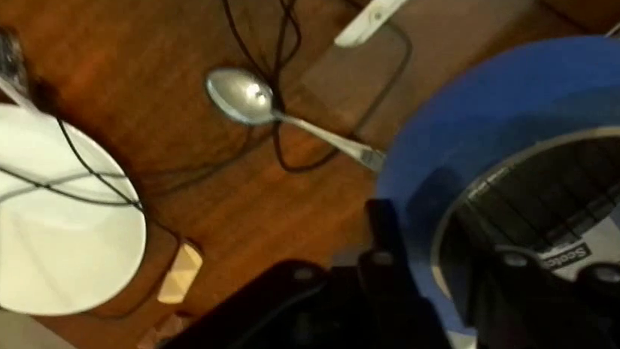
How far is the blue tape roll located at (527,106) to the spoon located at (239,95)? ~14.4 in.
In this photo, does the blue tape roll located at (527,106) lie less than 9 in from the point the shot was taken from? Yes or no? Yes.
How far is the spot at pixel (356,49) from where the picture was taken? ~18.3 in.
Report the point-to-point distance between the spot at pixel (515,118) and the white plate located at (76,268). ~20.1 in.
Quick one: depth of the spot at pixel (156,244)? ~21.8 in.
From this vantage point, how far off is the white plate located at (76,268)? ~21.6 in.
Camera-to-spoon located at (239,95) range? ~18.9 in.
